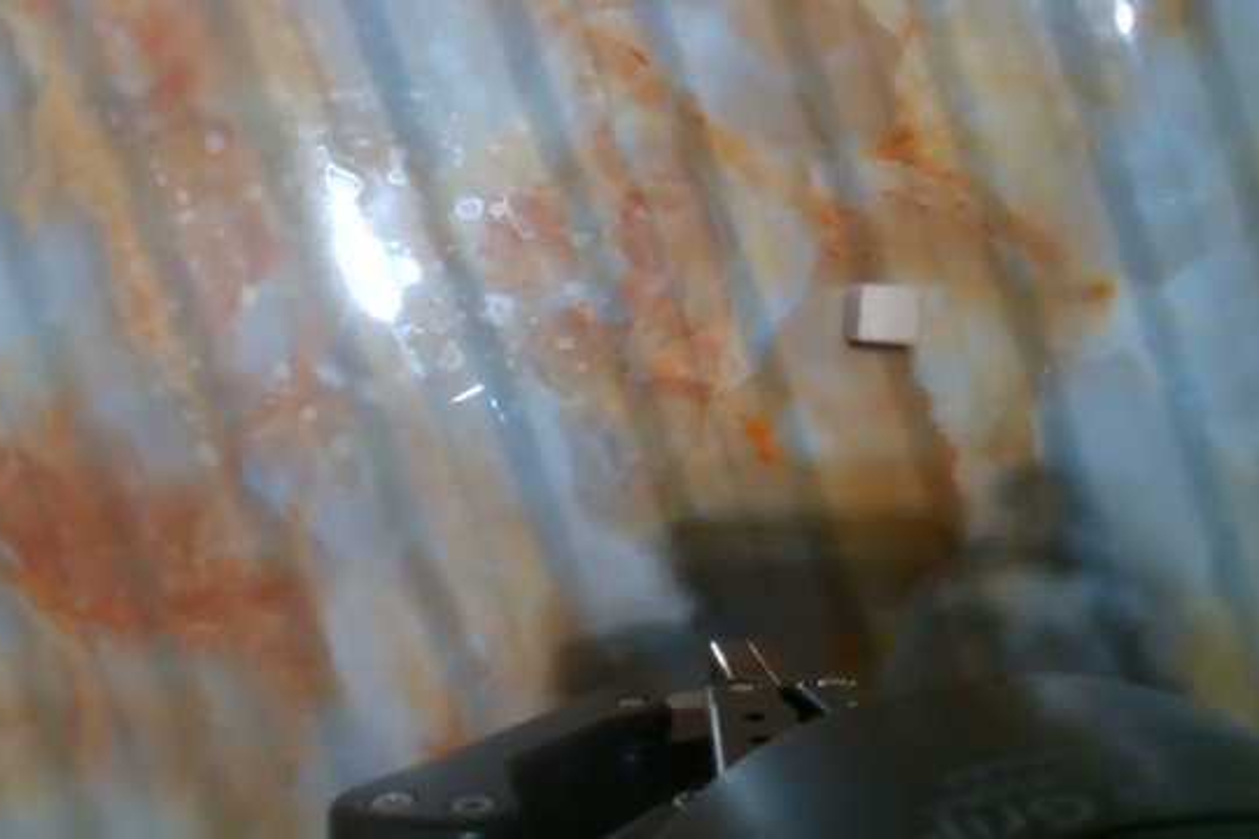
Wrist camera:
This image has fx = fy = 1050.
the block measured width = 23 mm.
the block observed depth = 349 mm.
